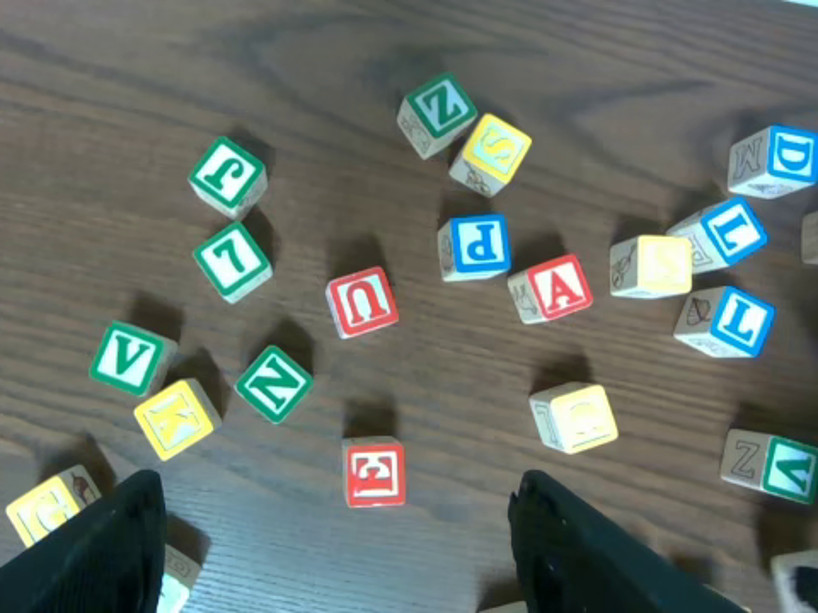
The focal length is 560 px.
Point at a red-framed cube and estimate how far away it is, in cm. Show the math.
Pixel: (358, 292)
Edge pixels: (333, 312), (391, 292)
Span in pixels = √((391 - 333)² + (312 - 292)²) = 61 px
Real span ≈ 3.2 cm
Depth = focal length × real span / span in pixels = 560 × 3.2 / 61 = 29.4 cm
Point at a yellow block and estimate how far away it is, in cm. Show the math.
Pixel: (178, 416)
Edge pixels: (146, 436), (207, 399)
Span in pixels = √((207 - 146)² + (436 - 399)²) = 71 px
Real span ≈ 3.4 cm
Depth = focal length × real span / span in pixels = 560 × 3.4 / 71 = 26.8 cm
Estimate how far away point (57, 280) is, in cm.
30.7
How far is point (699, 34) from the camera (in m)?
0.345
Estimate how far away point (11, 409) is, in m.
0.299
